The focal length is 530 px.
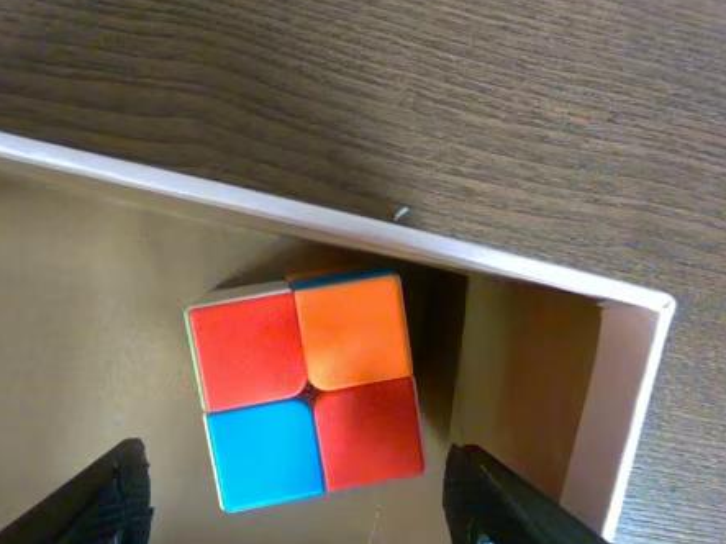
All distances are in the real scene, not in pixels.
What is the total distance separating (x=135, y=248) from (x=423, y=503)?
0.423 ft

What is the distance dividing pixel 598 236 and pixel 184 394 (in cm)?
14.9

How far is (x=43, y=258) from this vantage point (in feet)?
0.52

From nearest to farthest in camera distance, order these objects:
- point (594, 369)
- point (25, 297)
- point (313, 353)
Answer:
point (594, 369), point (313, 353), point (25, 297)

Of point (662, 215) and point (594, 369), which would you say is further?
point (662, 215)

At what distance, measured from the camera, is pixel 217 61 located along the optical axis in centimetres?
16.4

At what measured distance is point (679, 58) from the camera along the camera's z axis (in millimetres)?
192

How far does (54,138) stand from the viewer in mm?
157

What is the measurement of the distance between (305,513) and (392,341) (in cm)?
8.6

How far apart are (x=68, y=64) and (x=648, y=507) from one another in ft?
0.81

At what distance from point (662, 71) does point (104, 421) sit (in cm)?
22.0

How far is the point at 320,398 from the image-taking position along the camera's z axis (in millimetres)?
123

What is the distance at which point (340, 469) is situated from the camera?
0.12 metres

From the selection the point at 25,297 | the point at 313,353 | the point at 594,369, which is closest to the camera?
the point at 594,369

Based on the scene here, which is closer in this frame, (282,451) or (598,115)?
(282,451)

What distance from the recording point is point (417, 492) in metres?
0.18

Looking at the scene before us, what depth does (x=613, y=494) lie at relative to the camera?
80 millimetres

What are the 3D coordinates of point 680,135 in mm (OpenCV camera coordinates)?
(107, -47, 193)

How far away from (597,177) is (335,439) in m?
0.13

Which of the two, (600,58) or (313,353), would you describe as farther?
(600,58)

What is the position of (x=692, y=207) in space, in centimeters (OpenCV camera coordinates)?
(11.2, -2.2, 19.5)

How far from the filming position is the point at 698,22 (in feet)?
0.63

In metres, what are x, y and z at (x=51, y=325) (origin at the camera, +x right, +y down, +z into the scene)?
(-0.099, 0.017, 0.159)
